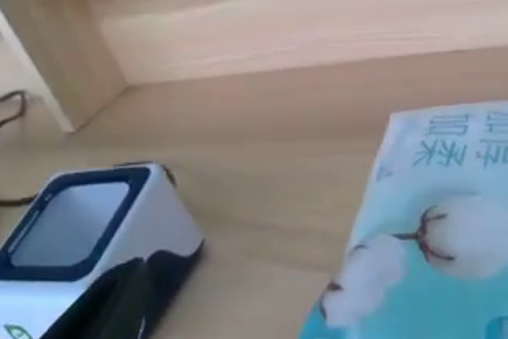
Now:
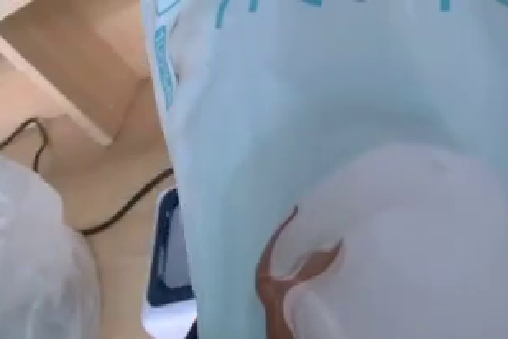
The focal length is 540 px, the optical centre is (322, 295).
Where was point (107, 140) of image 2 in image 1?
[70, 129]
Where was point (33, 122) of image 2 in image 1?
[19, 95]
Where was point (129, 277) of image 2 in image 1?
hidden
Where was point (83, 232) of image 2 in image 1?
out of view
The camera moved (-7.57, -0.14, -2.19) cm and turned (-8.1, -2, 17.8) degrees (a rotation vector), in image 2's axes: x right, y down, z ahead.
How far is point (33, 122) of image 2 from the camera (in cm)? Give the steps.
Same point in image 1: (19, 95)
Lens distortion: small
Corrected for the turn = (19, 95) rotated by (8.1, 2, -17.8) degrees = (-31, 115)
Disparity in x = -31 - 33 = -64 px
Pixels from centre = -31 - 322 = -353 px
Depth = (focal length * move right - pixels from centre * move ahead) / disparity = (540 * (-7.57) - (-353) * (-2.19)) / (-64) = (-4087.8 - 773.07) / (-64) = -4860.87 / (-64) = 76.0 cm
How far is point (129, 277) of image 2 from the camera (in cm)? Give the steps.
Same point in image 1: hidden, so can't triangulate
Depth ≈ 46.2 cm
